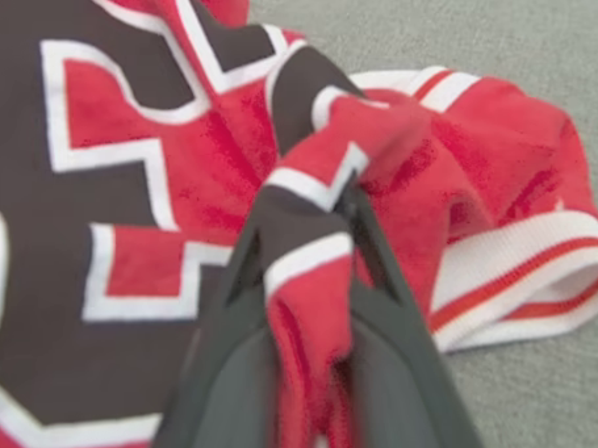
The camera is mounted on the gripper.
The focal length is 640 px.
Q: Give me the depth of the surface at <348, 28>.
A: 24.9 cm
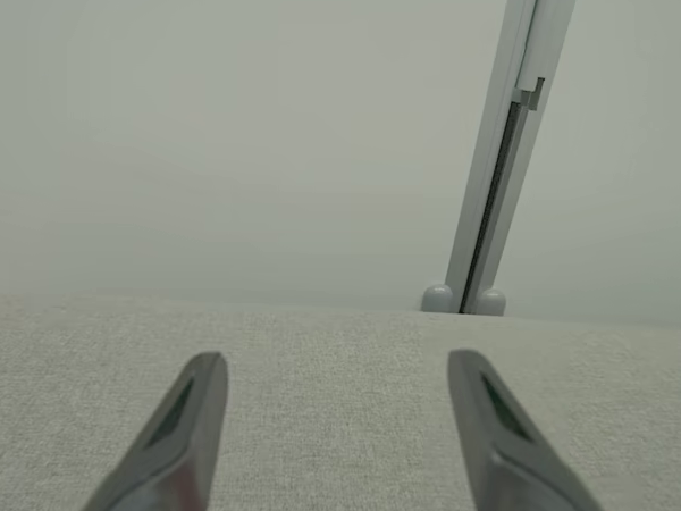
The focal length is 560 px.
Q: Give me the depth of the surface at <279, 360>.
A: 32.1 cm
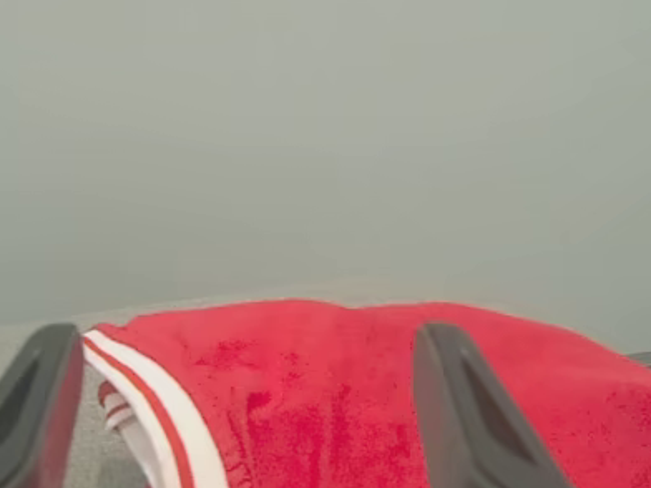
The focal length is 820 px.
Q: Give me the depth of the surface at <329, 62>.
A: 72.3 cm
